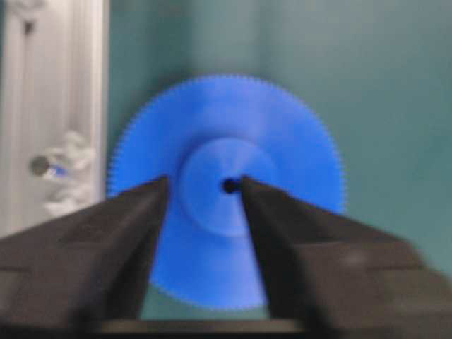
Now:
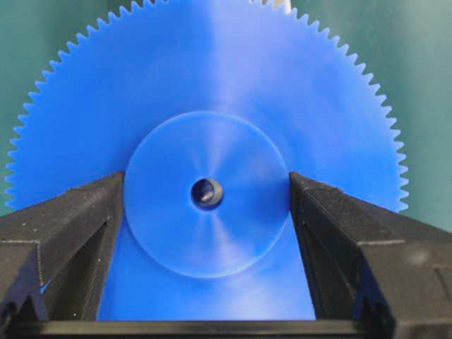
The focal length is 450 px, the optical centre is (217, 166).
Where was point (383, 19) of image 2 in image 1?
out of view
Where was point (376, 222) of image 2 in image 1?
on the gripper
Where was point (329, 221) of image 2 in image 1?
on the gripper
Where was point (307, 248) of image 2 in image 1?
on the gripper
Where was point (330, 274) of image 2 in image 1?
on the gripper
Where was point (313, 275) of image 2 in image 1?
on the gripper
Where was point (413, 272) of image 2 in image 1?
on the gripper
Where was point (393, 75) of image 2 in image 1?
out of view
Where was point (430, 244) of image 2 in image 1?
on the gripper
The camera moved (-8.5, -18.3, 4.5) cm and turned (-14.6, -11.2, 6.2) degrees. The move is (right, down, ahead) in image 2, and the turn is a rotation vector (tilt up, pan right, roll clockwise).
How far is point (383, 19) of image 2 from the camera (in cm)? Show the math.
Same point in image 1: out of view, so can't triangulate
Depth by eye ≈ 23.6 cm
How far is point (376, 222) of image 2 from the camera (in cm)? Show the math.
Same point in image 1: it moves with the camera, so can't triangulate
Depth by eye ≈ 10.7 cm
